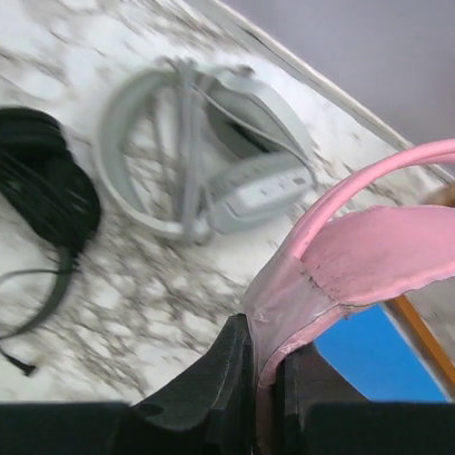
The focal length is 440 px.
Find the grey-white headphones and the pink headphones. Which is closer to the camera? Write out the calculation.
Grey-white headphones: pixel (250, 119), depth: about 41.0 cm
Pink headphones: pixel (335, 267), depth: about 12.5 cm
Depths: 12.5 < 41.0
Closer to the camera: pink headphones
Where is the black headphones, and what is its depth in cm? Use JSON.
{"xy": [16, 145], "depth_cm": 32.7}
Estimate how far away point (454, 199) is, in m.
0.518
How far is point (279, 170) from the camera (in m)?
0.398
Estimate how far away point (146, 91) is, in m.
0.413
